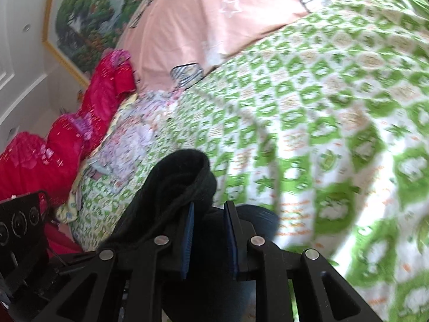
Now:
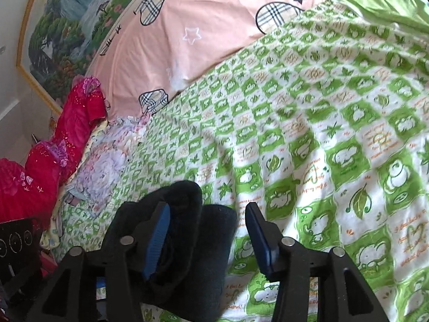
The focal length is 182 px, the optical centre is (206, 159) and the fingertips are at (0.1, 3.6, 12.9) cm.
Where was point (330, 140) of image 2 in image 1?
[397, 142]
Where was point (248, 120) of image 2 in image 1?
[295, 104]
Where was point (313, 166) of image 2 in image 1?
[378, 173]
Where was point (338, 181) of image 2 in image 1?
[405, 199]
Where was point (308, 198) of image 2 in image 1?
[369, 215]
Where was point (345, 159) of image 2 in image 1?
[413, 172]
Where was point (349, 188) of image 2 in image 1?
[416, 211]
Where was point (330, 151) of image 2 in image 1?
[398, 157]
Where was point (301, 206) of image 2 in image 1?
[359, 224]
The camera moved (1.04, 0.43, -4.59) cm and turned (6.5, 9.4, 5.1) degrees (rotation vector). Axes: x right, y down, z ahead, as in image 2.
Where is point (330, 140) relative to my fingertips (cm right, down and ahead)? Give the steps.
Match in image 1: (397, 142)
Lens distortion: too large to triangulate
Estimated depth ≈ 15.5 cm
Right of the camera ≈ 12.9 cm
Down from the camera ≈ -2.0 cm
Offset = (right, down, depth) - fingertips = (12.9, -2.0, 15.5) - (0.1, 3.6, 12.9) = (12.8, -5.6, 2.6) cm
Would the fingertips close on that exact spot? no
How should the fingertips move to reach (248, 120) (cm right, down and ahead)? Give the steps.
Match in image 1: (295, 104)
Lens distortion: too large to triangulate
Estimated depth ≈ 32.0 cm
Right of the camera ≈ 7.8 cm
Down from the camera ≈ -7.0 cm
Offset = (right, down, depth) - fingertips = (7.8, -7.0, 32.0) - (0.1, 3.6, 12.9) = (7.7, -10.6, 19.1) cm
Would the fingertips close on that exact spot? no
